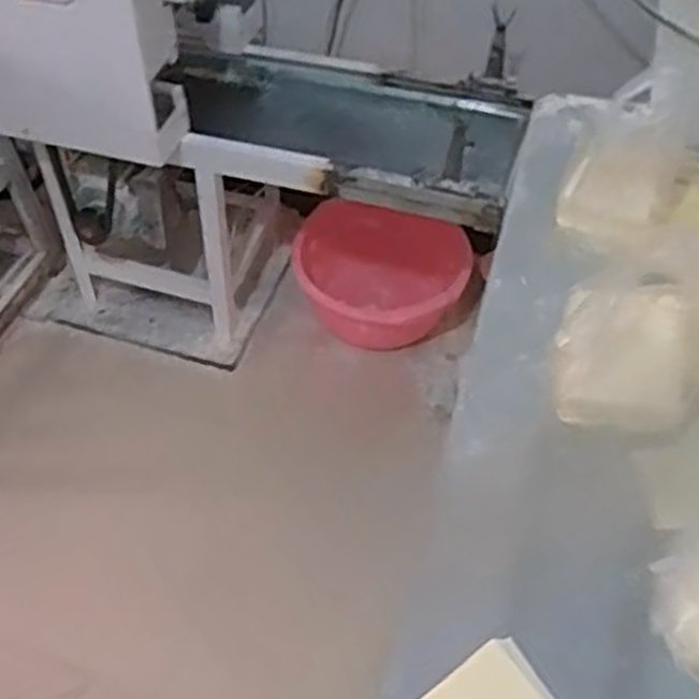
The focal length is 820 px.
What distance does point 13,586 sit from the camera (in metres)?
1.738

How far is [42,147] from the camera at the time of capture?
5.272ft

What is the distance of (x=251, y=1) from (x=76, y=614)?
135.6 centimetres

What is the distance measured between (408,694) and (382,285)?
1.493 metres

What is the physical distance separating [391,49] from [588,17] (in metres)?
0.402

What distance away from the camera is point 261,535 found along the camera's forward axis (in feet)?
5.651

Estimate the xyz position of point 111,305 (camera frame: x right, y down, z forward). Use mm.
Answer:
(-607, -112, 2038)

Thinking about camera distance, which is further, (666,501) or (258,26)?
(258,26)

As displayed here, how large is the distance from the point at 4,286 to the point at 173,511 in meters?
0.766

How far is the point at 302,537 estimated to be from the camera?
1655 mm

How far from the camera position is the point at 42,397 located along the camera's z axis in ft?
6.358

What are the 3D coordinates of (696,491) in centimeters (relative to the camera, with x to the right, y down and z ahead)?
(32.5, 13.6, 83.2)

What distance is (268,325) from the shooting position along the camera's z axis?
6.820 feet

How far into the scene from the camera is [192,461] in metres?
1.881

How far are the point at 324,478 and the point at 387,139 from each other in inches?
29.95

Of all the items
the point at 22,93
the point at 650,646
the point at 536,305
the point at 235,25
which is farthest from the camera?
the point at 235,25

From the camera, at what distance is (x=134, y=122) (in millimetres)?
1520

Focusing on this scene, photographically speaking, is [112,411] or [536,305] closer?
[536,305]

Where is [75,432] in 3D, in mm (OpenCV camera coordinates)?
(-659, 199, 1911)

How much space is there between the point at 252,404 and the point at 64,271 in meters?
0.642

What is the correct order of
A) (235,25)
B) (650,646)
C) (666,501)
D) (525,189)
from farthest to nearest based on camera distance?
(235,25), (525,189), (666,501), (650,646)

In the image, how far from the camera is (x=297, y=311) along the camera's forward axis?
210.1cm

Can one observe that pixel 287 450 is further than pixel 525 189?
Yes
